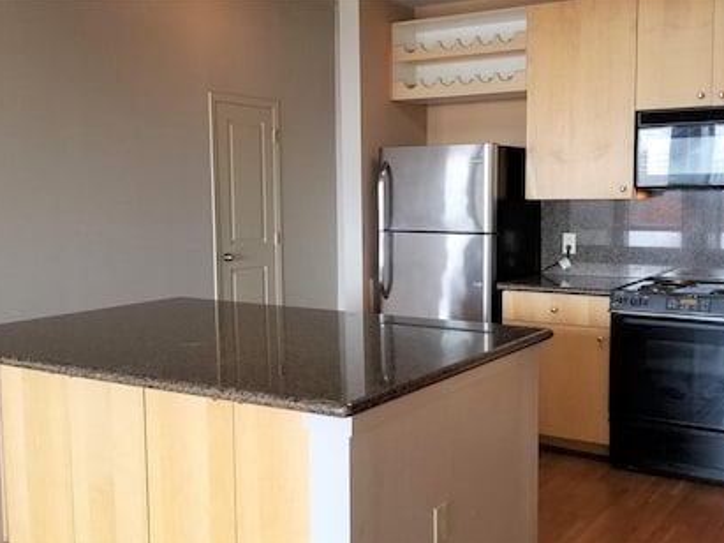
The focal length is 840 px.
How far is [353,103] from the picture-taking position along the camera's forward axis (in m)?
4.66

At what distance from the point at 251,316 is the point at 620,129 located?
2121mm

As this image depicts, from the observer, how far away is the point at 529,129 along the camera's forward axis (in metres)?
4.23

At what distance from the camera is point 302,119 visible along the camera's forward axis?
597cm

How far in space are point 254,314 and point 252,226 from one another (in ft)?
9.10

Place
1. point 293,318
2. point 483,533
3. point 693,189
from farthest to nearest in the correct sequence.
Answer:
1. point 693,189
2. point 293,318
3. point 483,533

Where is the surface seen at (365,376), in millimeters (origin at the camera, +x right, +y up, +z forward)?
(8, -240, 1928)

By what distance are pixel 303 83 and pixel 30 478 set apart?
12.9 ft

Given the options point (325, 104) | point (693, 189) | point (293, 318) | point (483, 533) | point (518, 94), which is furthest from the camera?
point (325, 104)

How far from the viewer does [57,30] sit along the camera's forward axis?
14.1ft

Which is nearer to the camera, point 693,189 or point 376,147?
point 693,189

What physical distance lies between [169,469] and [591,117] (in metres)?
2.72

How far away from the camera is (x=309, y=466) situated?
197 cm

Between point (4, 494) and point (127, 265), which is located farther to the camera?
point (127, 265)

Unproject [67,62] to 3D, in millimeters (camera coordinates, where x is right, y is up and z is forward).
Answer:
(-1509, 1072, 4370)

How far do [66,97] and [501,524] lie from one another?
10.5ft

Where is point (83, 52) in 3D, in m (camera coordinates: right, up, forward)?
(-1.45, 1.15, 4.44)

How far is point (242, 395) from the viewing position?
5.99ft

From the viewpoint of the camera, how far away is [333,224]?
6.35 m

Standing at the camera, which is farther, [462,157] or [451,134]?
[451,134]

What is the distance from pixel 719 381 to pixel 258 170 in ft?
10.7

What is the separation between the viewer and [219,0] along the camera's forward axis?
5249mm

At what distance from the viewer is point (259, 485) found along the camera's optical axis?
212cm
